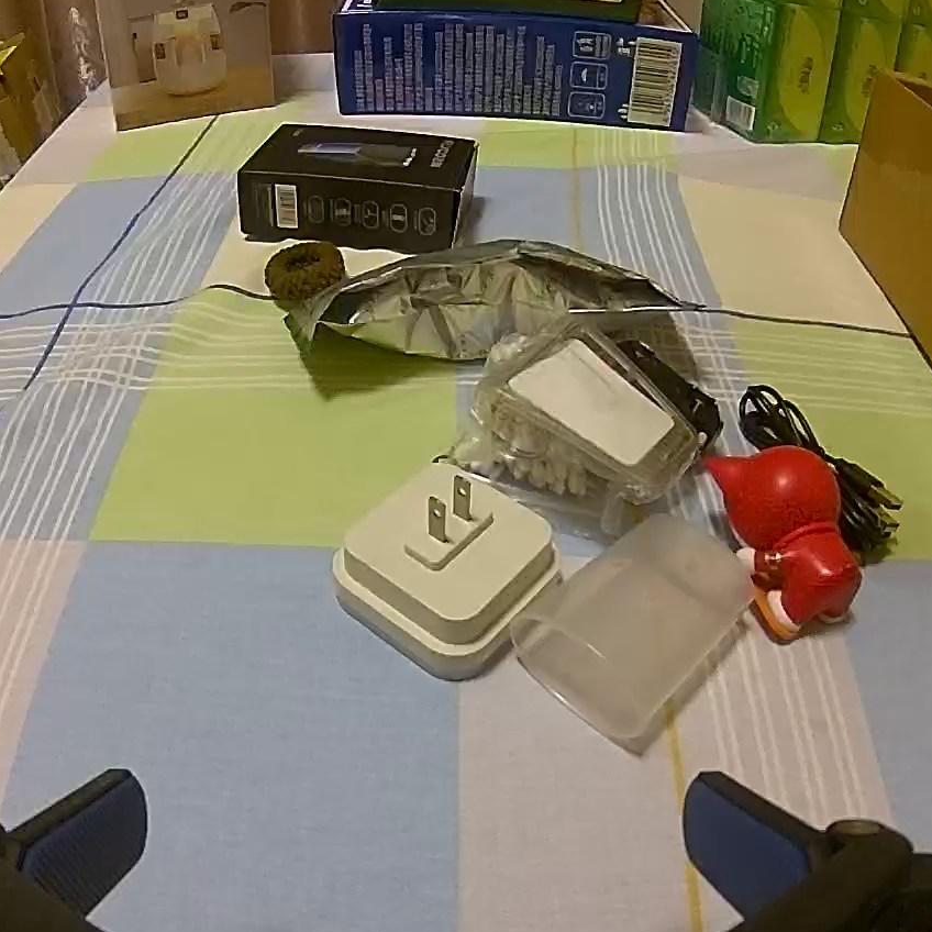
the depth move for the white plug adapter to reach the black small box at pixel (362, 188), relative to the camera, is farther
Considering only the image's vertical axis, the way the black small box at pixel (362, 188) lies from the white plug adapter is up.
